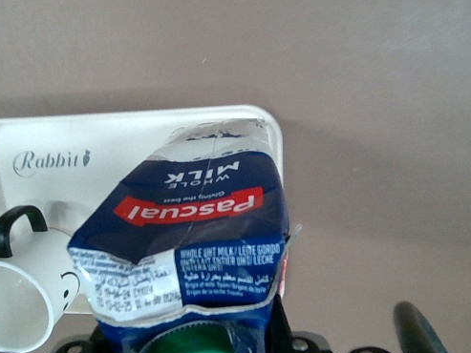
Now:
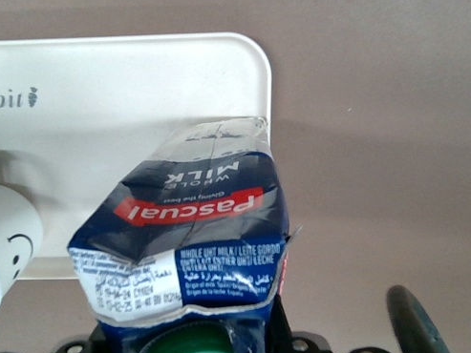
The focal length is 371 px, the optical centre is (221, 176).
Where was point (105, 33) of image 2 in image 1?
[147, 108]
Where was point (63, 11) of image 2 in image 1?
[115, 92]
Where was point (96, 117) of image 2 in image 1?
hidden
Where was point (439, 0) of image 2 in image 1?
[427, 77]
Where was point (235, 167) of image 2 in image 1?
moved
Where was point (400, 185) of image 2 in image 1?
[407, 237]
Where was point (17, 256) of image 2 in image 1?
[67, 290]
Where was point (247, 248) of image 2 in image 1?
moved
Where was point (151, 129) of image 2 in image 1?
hidden
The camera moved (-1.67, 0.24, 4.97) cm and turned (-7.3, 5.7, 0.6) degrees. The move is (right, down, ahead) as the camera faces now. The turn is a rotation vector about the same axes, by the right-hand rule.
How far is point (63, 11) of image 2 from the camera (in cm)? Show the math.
Match in image 1: (115, 92)
Lens distortion: small
Corrected for the turn = (115, 92) rotated by (7.3, -5.7, -0.6) degrees = (67, 38)
Shift in y = 38 - 11 = 27 px
Pixels from centre = 38 - 176 = -138 px
Depth = (focal length * move down - pixels from centre * move ahead) / shift = (371 * 0.24 - (-138) * 4.97) / 27 = (89.04 - (-685.86)) / 27 = 774.9 / 27 = 28.7 cm
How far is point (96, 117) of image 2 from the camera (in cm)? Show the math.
Match in image 1: hidden, so can't triangulate
Estimated depth ~ 30.6 cm
